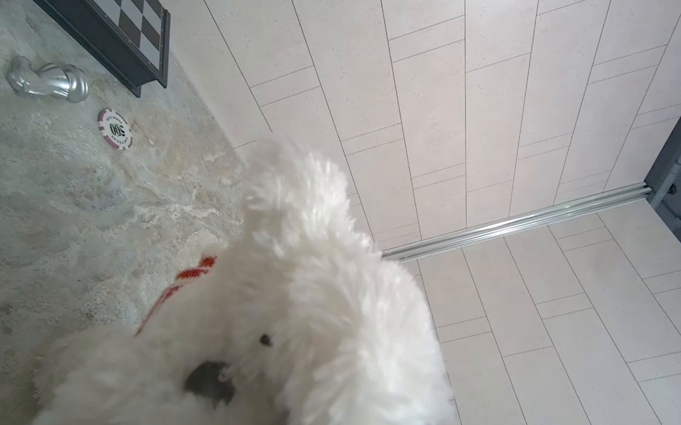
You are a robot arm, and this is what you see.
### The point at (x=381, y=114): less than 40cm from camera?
No

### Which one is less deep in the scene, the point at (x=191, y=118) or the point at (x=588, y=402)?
point at (x=191, y=118)

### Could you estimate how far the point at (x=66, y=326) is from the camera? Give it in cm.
26.8

